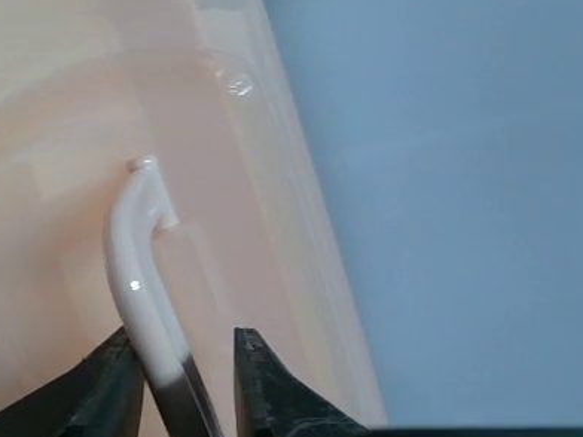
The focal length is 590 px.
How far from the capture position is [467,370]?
65.3 cm

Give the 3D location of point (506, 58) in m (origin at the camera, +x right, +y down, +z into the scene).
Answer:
(0.189, -0.141, 0.566)

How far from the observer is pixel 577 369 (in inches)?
23.63

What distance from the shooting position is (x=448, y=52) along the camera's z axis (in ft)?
1.928

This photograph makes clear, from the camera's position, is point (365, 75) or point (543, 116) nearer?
point (543, 116)

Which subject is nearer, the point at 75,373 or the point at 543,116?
the point at 75,373

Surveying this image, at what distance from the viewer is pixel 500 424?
0.649 metres

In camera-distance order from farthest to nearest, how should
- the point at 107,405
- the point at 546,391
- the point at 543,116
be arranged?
the point at 546,391
the point at 543,116
the point at 107,405

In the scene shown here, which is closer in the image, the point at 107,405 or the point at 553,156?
the point at 107,405

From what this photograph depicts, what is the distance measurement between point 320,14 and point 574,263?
1.147ft

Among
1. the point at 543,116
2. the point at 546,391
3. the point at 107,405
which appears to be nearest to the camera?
the point at 107,405

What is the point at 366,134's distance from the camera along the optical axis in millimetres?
644

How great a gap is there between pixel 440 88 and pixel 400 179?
0.317 feet

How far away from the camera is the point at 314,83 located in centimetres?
65.8

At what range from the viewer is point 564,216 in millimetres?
573

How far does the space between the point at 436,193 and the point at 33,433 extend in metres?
0.582

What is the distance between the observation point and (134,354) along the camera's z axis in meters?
0.129

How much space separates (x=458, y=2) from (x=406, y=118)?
0.367 ft

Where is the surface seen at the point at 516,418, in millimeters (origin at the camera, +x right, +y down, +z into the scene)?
(238, 214, 640)

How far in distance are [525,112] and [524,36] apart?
65 mm

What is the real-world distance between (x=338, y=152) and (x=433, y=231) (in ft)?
0.434

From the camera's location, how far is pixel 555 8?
540 mm

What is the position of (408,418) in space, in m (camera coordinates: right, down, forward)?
(0.138, 0.239, 0.702)
